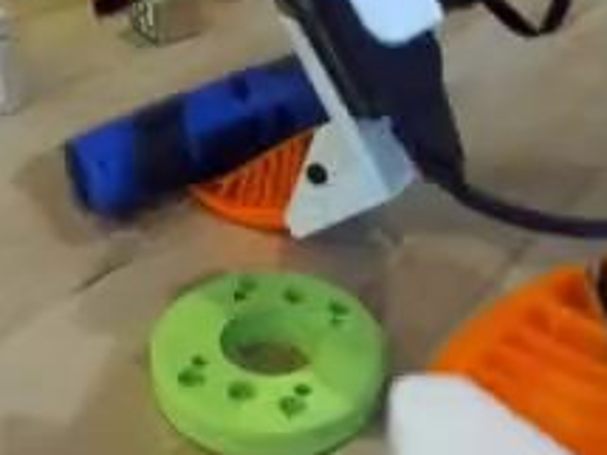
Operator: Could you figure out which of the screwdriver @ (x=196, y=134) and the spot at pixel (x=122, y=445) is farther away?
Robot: The screwdriver @ (x=196, y=134) is the more distant one.
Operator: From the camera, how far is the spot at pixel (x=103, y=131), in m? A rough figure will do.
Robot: I'd estimate 0.47 m.
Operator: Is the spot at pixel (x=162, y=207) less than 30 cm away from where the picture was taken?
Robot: No
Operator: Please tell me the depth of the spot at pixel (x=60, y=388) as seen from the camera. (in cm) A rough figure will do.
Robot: Depth: 39 cm.
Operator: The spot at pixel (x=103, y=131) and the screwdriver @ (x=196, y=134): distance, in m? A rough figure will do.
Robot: Approximately 0.04 m.
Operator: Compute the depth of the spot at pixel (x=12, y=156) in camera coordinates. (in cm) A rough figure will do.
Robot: It's 52 cm away.
